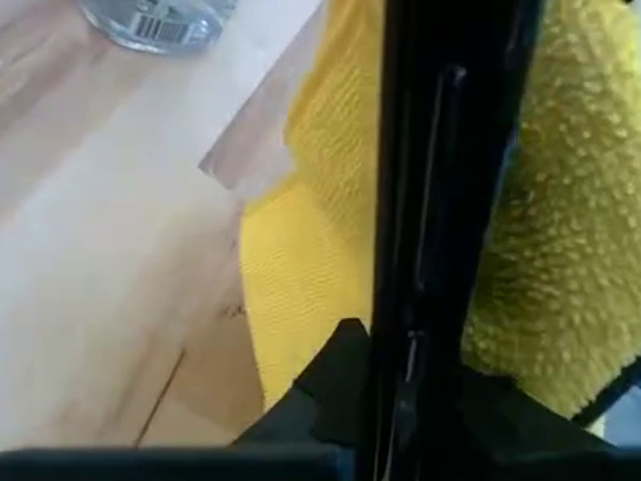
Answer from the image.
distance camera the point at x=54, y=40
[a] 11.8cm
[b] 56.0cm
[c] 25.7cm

c

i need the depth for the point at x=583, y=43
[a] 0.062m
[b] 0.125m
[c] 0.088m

a

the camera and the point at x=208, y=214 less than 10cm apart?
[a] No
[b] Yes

a

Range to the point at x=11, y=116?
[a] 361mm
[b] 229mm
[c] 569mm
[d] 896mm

b

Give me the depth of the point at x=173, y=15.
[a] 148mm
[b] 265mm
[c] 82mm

b

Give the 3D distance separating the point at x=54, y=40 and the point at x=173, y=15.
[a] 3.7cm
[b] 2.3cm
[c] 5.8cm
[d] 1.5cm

c

